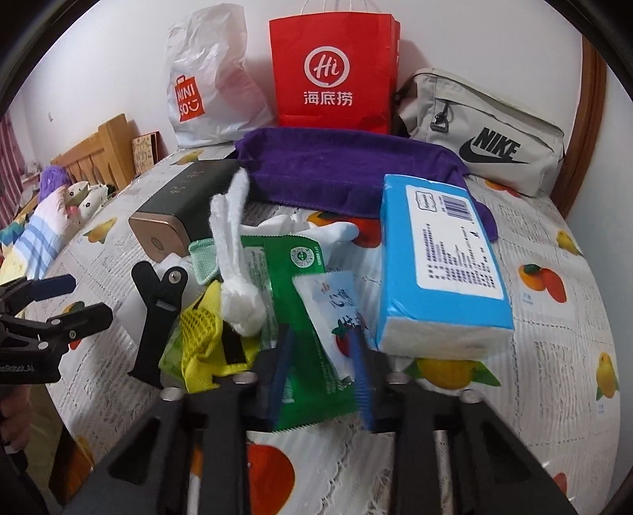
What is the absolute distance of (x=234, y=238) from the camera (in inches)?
4.94

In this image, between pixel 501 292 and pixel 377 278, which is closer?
pixel 501 292

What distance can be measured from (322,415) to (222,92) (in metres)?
0.501

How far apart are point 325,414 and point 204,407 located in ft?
0.219

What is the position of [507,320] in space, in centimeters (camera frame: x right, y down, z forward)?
(11.3, 3.1, 11.4)

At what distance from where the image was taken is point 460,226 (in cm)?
16.4

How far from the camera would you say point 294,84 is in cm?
36.6

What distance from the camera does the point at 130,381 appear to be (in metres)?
0.137

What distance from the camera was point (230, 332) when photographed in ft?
0.386

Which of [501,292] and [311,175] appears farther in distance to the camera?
[311,175]

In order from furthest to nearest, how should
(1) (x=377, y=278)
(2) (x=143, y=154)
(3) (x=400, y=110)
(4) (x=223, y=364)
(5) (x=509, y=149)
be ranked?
1. (2) (x=143, y=154)
2. (3) (x=400, y=110)
3. (5) (x=509, y=149)
4. (1) (x=377, y=278)
5. (4) (x=223, y=364)

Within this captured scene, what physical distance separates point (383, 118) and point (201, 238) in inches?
14.50

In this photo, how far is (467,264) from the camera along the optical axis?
140 millimetres

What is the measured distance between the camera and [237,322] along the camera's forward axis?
0.370 feet

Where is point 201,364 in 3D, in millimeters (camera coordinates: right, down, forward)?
(-58, 46, 102)

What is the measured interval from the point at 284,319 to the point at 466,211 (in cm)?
17.0

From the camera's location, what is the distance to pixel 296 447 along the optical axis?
0.393 feet

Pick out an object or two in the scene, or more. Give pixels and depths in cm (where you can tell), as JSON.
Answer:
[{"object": "green wipes packet", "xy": [285, 277], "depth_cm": 14.1}, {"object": "small white strawberry sachet", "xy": [332, 301], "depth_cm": 14.0}, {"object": "purple towel", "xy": [348, 170], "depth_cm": 33.3}, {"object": "knotted white cloth", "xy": [237, 269], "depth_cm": 12.4}, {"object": "yellow net pouch", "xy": [202, 329]}, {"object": "blue tissue pack", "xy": [439, 262], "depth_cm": 14.0}]
